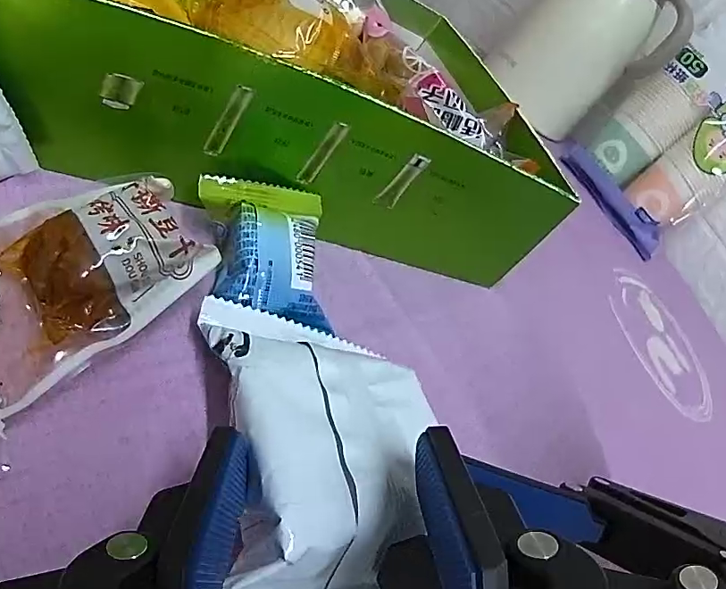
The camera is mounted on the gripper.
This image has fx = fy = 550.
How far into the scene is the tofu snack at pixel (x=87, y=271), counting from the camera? 13.1cm
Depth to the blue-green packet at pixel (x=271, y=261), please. 17.1cm
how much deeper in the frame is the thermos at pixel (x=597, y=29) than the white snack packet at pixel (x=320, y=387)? 35.3cm
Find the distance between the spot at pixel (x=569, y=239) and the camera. 41.7cm
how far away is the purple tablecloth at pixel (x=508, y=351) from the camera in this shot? 26.3cm
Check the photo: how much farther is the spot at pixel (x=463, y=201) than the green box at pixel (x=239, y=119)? 5.5cm
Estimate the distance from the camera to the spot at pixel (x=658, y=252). 58.2cm
